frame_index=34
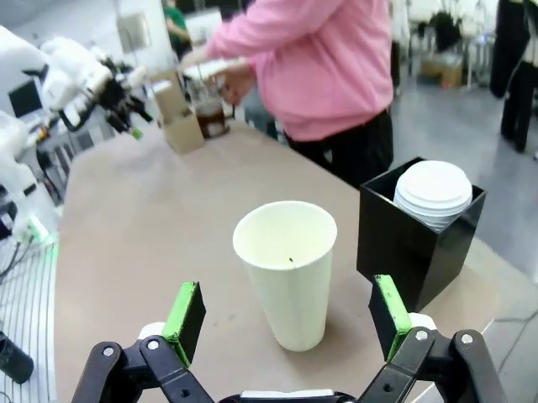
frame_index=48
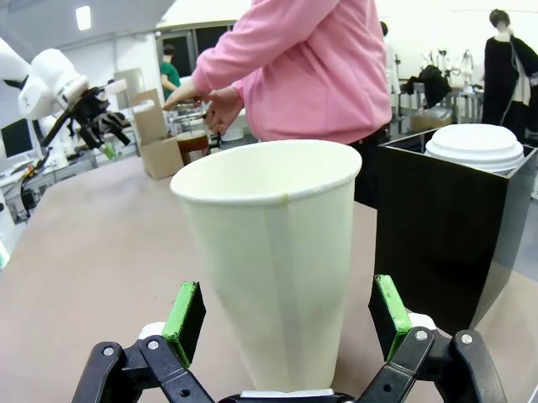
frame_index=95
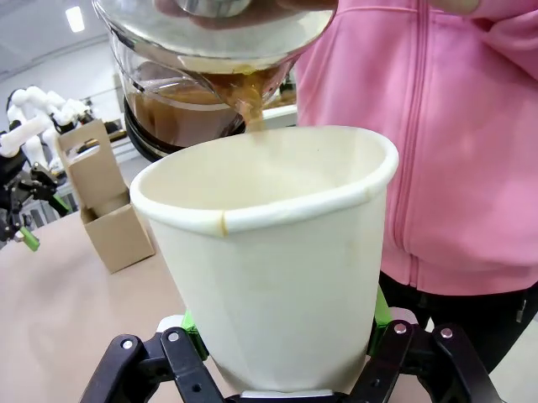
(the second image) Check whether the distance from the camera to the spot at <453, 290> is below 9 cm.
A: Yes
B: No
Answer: B
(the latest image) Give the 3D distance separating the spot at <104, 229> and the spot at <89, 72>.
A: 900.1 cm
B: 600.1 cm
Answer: B
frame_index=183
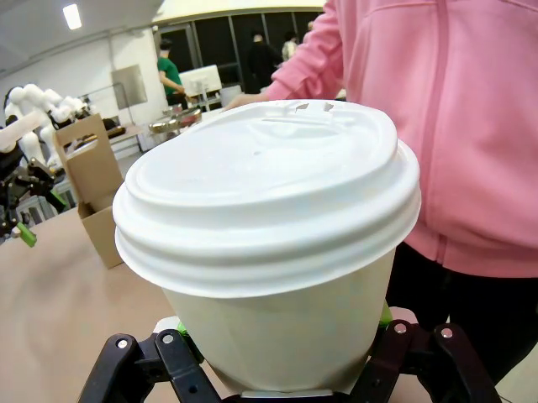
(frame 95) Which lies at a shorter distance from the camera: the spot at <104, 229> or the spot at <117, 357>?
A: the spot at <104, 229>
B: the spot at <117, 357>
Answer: B
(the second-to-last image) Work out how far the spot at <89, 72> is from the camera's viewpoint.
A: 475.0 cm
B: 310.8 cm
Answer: A
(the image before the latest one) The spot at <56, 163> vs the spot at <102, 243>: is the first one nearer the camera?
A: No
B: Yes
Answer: A
